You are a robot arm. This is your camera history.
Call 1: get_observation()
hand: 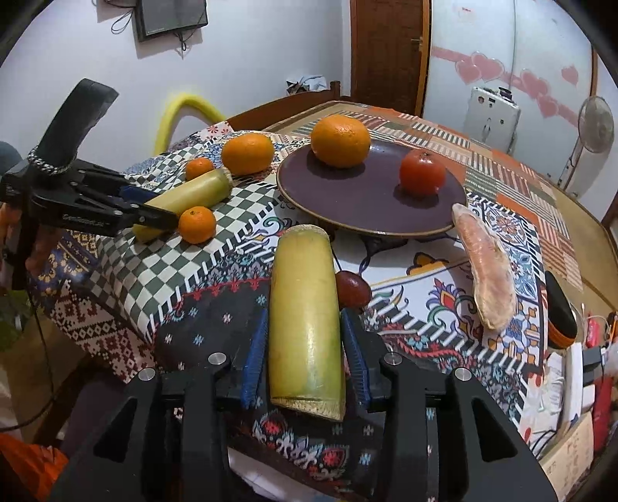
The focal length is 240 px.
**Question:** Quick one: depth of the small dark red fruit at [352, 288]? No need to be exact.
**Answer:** 144mm.

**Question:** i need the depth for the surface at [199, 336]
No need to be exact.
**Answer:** 138mm.

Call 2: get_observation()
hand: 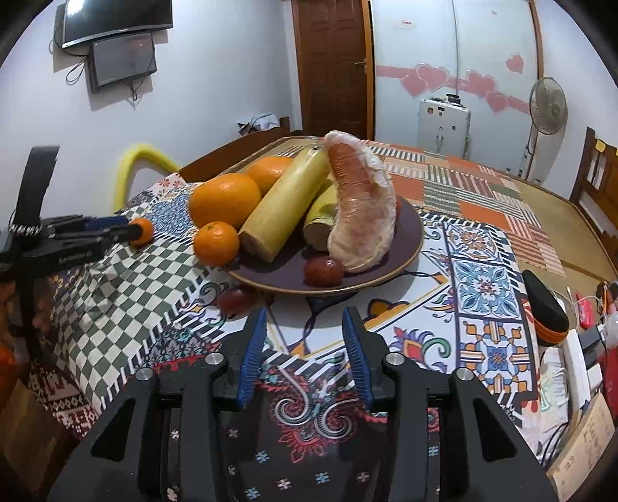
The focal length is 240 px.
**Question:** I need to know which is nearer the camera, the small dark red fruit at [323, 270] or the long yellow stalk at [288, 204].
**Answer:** The small dark red fruit.

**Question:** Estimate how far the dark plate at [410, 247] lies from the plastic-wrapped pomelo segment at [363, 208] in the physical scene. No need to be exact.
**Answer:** 49mm.

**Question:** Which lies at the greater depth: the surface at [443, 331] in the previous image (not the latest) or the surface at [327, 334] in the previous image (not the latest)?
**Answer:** The surface at [443, 331] in the previous image (not the latest).

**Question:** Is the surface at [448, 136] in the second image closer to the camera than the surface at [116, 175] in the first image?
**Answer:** No.

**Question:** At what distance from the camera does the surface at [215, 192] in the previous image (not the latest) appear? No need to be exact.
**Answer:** 223mm.

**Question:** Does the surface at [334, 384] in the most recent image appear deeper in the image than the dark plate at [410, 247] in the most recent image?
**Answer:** No.

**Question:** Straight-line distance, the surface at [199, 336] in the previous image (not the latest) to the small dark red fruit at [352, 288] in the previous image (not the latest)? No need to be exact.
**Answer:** 103mm.

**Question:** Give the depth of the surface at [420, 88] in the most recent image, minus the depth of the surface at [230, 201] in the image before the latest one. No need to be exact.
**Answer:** 1137mm.

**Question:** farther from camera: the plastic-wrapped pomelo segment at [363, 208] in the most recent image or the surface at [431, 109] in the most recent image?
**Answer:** The surface at [431, 109] in the most recent image.

